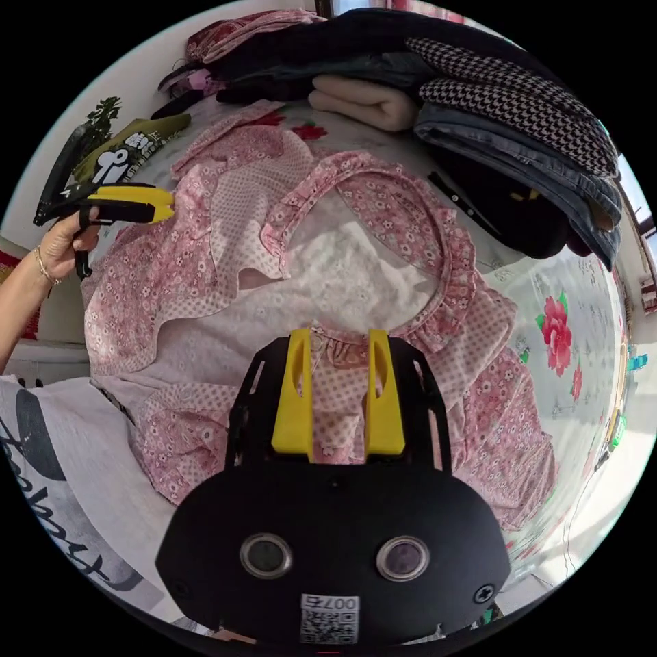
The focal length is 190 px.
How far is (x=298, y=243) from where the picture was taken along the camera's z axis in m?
0.154

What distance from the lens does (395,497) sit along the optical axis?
39mm

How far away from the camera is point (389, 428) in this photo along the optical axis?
63mm

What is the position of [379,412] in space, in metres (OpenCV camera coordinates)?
(0.019, 0.030, 0.069)

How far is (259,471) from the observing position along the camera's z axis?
4.6cm

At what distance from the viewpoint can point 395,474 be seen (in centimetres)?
4.5

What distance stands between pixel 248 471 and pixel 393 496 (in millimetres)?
42

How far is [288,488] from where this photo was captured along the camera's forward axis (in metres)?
0.042

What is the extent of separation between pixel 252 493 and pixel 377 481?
0.116 ft

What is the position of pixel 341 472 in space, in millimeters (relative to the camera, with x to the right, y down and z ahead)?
(3, 39, 47)

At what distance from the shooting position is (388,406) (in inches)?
2.79

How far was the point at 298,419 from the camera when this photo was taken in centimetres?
6.8

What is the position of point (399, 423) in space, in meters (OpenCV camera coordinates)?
(0.026, 0.033, 0.064)

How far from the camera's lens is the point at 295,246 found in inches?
6.03
